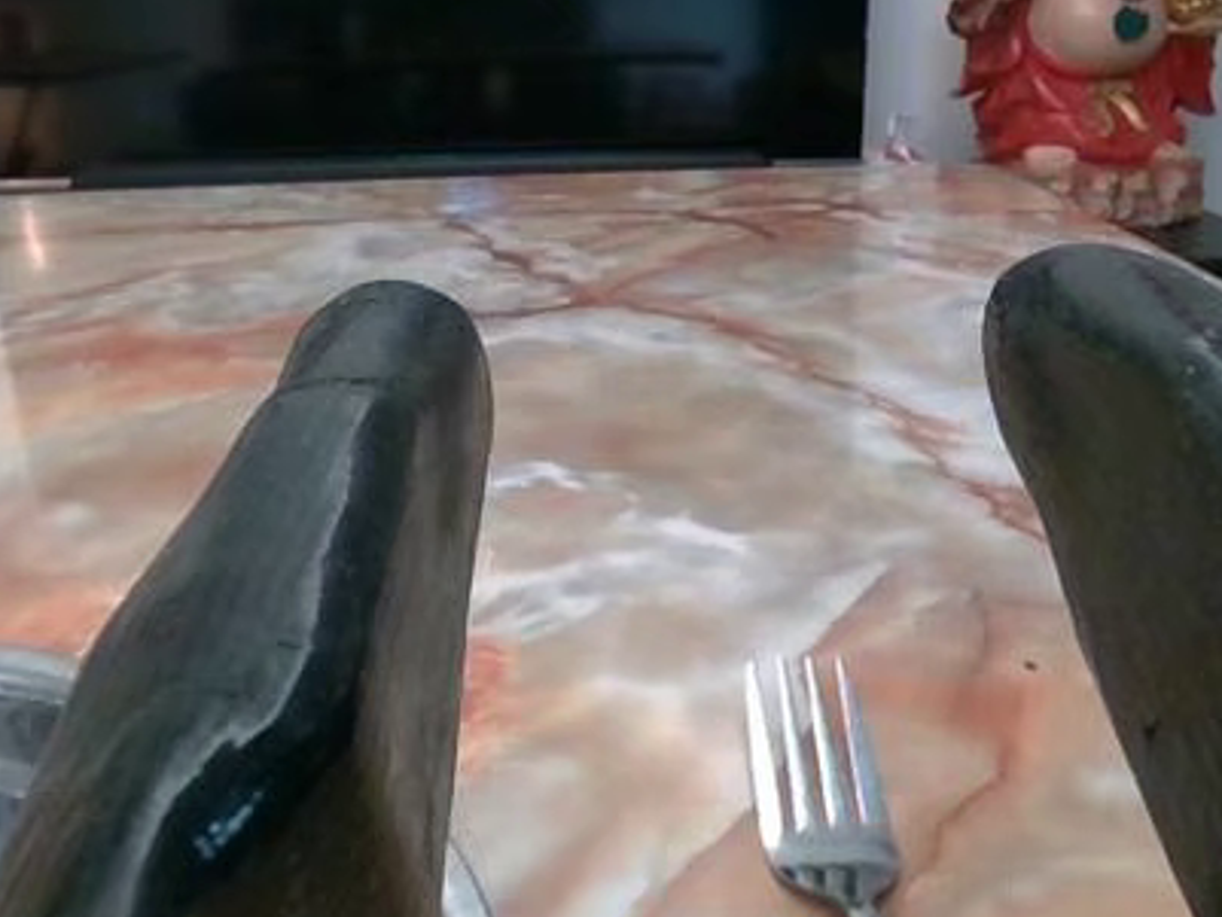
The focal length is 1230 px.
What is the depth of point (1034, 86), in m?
1.424
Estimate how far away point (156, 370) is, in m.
0.492
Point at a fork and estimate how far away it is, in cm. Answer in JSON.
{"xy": [818, 805], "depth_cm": 23.3}
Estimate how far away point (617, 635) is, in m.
0.298
